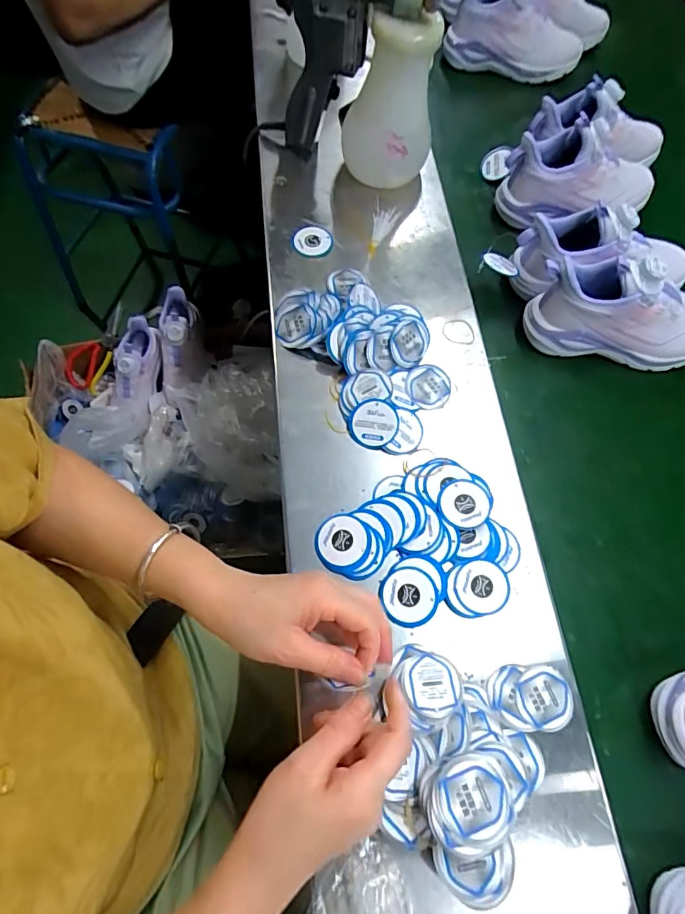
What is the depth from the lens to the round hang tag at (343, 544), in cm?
43.3
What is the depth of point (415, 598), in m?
0.419
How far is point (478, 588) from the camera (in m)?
0.423
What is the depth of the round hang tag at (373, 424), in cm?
47.9
